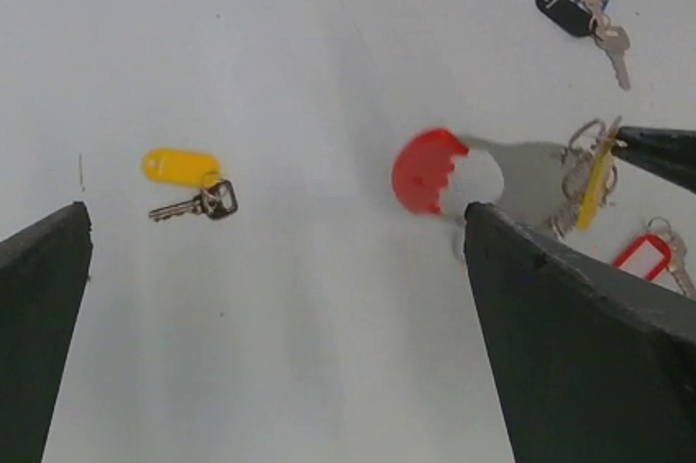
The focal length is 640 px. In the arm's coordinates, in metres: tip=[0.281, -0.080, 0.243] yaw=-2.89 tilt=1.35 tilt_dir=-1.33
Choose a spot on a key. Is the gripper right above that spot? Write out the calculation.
Key: pixel (611, 38)
Spot straight below the gripper: (259, 366)
Gap right in the image: about 0.252 m
Gap up in the image: about 0.225 m
Image right, in the arm's axes = (cos(yaw), sin(yaw)) = (cos(-2.89), sin(-2.89)) = (-0.969, -0.249)
Image up, in the arm's axes = (-sin(yaw), cos(yaw)) = (0.249, -0.969)
Move = gap right * image right + gap up * image up = 0.252 * (-0.969, -0.249) + 0.225 * (0.249, -0.969) = (-0.188, -0.281) m
Goal = tip + move = (0.281, -0.080) + (-0.188, -0.281) = (0.093, -0.361) m
Length of the move = sqrt((-0.188)^2 + (-0.281)^2) = 0.338 m
Lined up (within 0.02 m)? 0.338 >= 0.02, so no
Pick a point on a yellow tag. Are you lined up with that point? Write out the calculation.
Yellow tag: pixel (173, 166)
Spot straight below the gripper: (259, 366)
Gap right in the image: about -0.056 m
Gap up in the image: about 0.117 m
Image right, in the arm's axes = (cos(yaw), sin(yaw)) = (cos(-2.89), sin(-2.89)) = (-0.969, -0.249)
Image up, in the arm's axes = (-sin(yaw), cos(yaw)) = (0.249, -0.969)
Move = gap right * image right + gap up * image up = -0.056 * (-0.969, -0.249) + 0.117 * (0.249, -0.969) = (0.083, -0.099) m
Goal = tip + move = (0.281, -0.080) + (0.083, -0.099) = (0.364, -0.179) m
Length of the move = sqrt(0.083^2 + (-0.099)^2) = 0.129 m
Lined up (within 0.02 m)? 0.129 >= 0.02, so no
